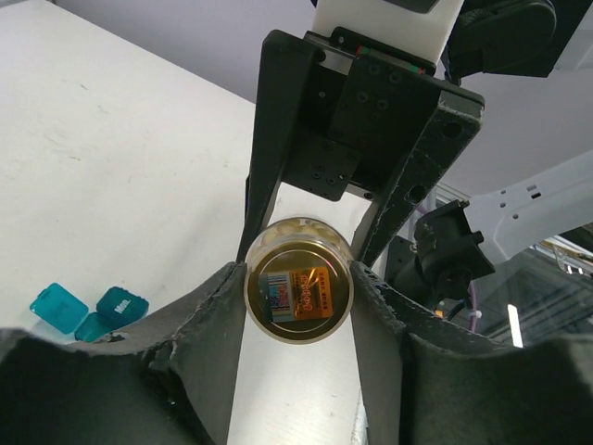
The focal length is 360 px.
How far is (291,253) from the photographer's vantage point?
12.9 cm

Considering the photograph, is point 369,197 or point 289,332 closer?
point 289,332

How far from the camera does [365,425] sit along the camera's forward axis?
0.364 m

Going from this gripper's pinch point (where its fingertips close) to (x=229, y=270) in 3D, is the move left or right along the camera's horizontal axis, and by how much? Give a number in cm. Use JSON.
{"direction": "left", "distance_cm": 2.4}

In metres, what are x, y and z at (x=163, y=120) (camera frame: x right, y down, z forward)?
(-0.198, -0.158, 0.537)

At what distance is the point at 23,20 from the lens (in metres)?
0.568

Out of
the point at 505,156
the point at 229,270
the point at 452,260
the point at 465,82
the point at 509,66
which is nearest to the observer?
the point at 229,270

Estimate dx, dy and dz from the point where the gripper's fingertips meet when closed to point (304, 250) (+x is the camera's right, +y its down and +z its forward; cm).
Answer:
(0.3, -0.9, -2.0)

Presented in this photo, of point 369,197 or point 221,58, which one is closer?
point 369,197

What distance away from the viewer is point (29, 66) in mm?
510

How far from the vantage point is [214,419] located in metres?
0.096

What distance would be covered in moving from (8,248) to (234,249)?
22.4 centimetres

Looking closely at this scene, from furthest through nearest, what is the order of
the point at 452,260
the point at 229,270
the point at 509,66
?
the point at 452,260 → the point at 509,66 → the point at 229,270

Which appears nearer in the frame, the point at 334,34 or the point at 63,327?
the point at 334,34

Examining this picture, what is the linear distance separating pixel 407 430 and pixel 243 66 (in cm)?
67.8

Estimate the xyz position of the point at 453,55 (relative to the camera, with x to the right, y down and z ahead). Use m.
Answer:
(0.090, -0.098, 0.207)

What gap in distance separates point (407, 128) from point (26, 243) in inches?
14.78

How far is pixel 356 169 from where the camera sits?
0.668 feet

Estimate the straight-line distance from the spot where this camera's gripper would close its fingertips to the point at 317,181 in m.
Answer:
0.084

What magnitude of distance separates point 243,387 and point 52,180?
0.314 meters

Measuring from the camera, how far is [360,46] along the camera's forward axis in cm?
15.7

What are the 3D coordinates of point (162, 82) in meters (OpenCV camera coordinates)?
(-0.220, -0.235, 0.592)

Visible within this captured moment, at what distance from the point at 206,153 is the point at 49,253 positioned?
24.2cm

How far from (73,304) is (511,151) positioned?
0.682 meters

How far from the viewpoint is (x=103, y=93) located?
0.529m

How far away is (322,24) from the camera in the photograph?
0.157 metres

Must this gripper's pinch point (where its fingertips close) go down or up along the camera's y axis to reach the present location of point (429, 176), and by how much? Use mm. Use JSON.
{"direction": "up", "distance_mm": 40}
